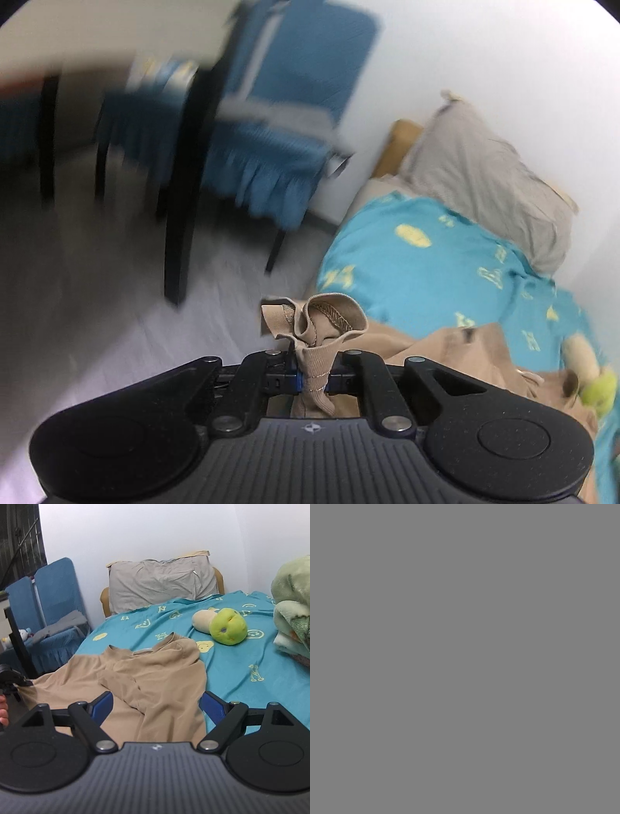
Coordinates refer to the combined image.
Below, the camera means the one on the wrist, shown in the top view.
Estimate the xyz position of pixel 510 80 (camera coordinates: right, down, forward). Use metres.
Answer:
(0.711, -0.682, 0.685)

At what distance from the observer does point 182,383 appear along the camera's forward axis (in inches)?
2.96

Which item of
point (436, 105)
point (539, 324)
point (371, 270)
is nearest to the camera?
point (371, 270)

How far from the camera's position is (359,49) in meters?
0.80

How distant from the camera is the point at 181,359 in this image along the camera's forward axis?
22.70 inches

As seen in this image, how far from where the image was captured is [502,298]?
43.2 centimetres

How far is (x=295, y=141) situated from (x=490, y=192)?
582 mm

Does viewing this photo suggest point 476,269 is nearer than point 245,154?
Yes

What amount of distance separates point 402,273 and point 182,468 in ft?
1.21

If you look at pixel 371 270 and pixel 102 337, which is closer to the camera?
pixel 371 270

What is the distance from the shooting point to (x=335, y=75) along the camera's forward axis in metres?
0.86

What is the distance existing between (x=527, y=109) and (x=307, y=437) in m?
1.20

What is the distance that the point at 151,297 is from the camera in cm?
66.3

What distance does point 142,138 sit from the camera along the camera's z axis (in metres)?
0.69

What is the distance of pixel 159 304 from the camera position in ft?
2.16

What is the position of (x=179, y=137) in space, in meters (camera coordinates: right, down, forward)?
(-0.235, -0.230, 0.429)

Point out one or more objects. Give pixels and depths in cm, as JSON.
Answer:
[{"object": "dark-legged table", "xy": [186, 194], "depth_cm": 49.8}]

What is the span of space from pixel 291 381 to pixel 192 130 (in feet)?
1.52
